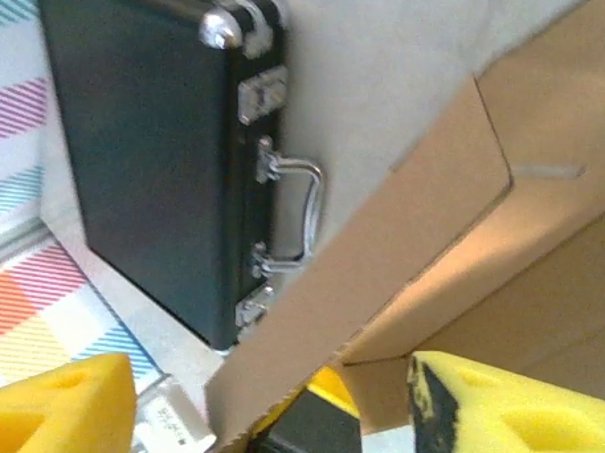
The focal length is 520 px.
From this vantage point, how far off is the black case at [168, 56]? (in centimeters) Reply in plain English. The estimated depth of the black case at [168, 56] from the camera is 31.1 centimeters.
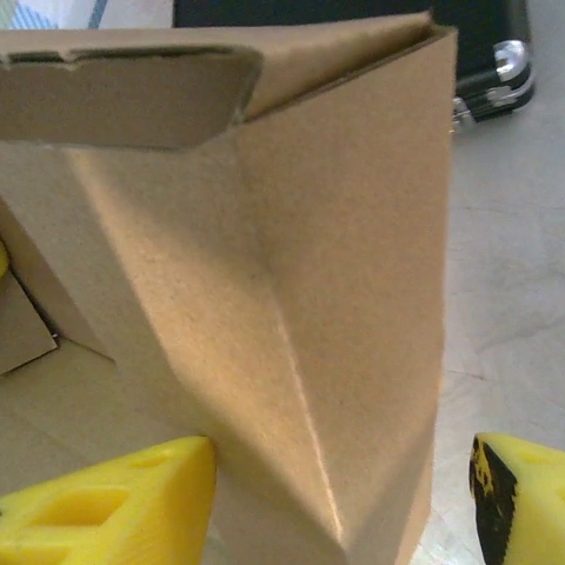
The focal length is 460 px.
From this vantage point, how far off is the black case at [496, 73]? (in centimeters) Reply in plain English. The estimated depth of the black case at [496, 73] from the camera is 26.3 centimeters.
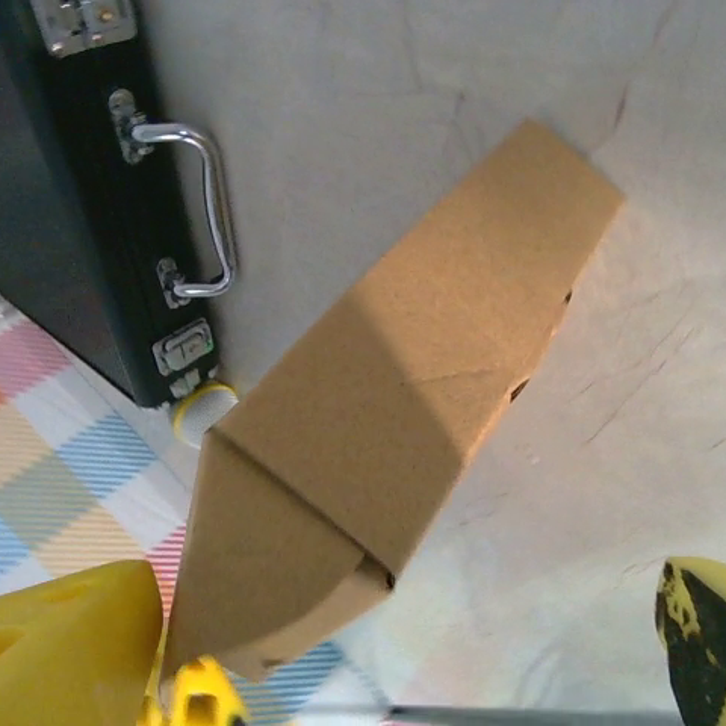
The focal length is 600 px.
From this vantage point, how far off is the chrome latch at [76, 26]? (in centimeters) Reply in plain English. The estimated depth of the chrome latch at [76, 26] from the camera is 24.7 centimeters.
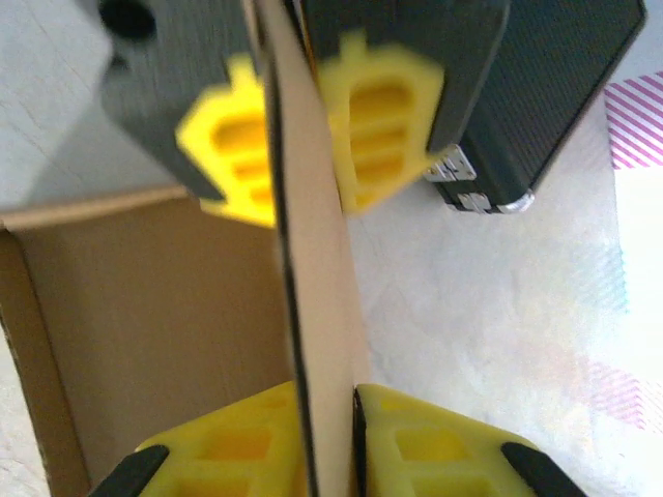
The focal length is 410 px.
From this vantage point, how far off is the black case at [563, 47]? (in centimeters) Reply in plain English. The estimated depth of the black case at [563, 47] from the camera is 25.0 centimeters.
